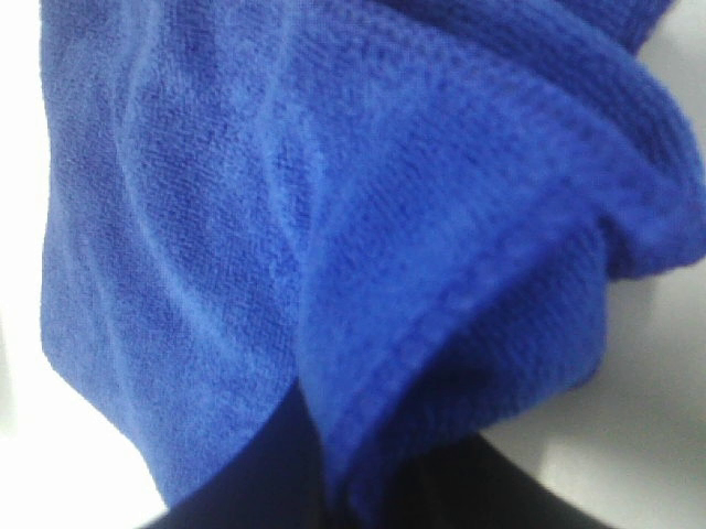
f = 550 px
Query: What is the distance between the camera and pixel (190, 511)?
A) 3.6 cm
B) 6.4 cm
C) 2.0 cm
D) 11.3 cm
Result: B
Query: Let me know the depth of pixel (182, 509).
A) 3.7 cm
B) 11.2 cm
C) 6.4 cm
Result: C
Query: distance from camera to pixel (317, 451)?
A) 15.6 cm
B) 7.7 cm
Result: B
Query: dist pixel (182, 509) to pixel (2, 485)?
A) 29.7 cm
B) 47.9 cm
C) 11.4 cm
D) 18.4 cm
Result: A
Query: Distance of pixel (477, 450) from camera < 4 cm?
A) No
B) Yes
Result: A
